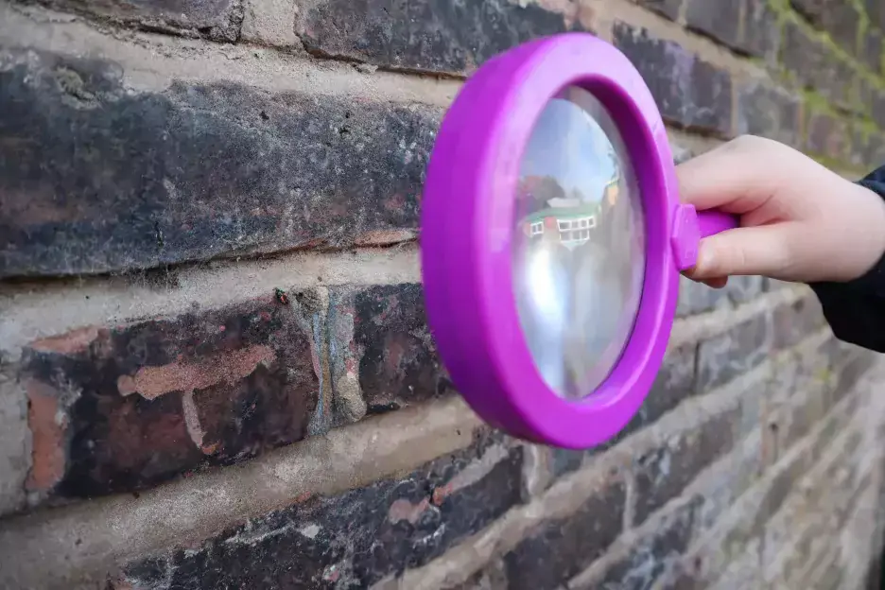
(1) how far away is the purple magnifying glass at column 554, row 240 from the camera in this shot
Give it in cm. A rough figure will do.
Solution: 28
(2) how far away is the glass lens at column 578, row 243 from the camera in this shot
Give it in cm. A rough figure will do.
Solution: 29
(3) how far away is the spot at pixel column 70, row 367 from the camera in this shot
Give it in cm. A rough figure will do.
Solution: 26
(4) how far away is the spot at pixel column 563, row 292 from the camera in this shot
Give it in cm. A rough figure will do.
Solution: 29
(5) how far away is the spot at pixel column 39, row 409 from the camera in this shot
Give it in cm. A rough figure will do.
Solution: 25
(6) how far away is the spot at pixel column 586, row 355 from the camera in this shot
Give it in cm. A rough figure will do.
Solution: 30
